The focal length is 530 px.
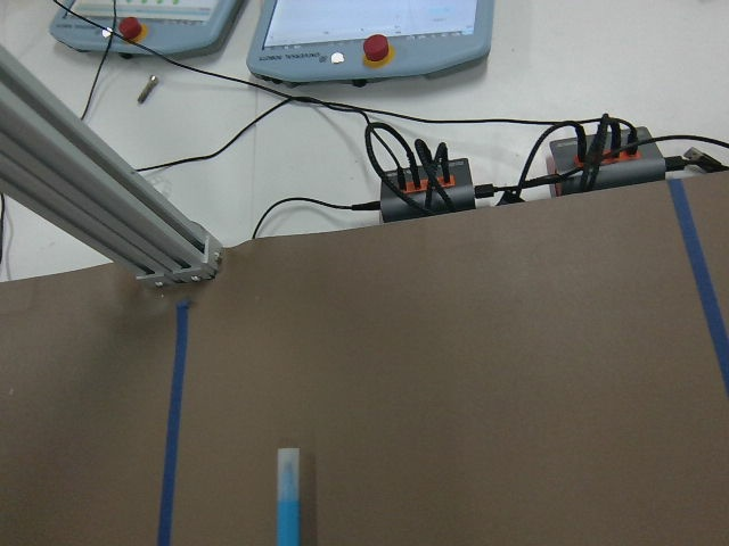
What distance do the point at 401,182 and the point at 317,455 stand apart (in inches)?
10.96

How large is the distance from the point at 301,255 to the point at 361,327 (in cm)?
8.4

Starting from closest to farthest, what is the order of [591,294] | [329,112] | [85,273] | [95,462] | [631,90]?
[591,294] → [95,462] → [85,273] → [631,90] → [329,112]

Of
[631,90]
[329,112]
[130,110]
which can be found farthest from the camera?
[130,110]

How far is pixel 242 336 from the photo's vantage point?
17.06 inches

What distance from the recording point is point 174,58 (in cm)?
73.5

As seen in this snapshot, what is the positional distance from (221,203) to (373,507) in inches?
15.65

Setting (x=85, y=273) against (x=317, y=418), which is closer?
(x=317, y=418)

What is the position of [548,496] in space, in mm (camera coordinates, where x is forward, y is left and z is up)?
(342, -120, -147)

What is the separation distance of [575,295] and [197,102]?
1.780ft

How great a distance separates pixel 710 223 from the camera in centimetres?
38.6

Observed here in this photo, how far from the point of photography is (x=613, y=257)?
392 mm

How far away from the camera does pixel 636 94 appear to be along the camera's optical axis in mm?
556

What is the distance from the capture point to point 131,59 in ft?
2.48

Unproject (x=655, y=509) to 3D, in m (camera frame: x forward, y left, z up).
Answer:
(0.327, -0.181, -0.149)

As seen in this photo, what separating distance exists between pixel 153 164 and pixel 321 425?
1.461 ft

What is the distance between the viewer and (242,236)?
23.57 inches

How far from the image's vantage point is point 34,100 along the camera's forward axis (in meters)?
0.28

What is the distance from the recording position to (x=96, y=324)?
468 mm

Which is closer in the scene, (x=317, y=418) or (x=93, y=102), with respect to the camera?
(x=317, y=418)

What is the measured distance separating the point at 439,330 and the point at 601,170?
9.46 inches

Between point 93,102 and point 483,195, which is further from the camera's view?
point 93,102

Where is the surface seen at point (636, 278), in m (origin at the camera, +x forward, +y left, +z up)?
(0.383, -0.198, -0.005)
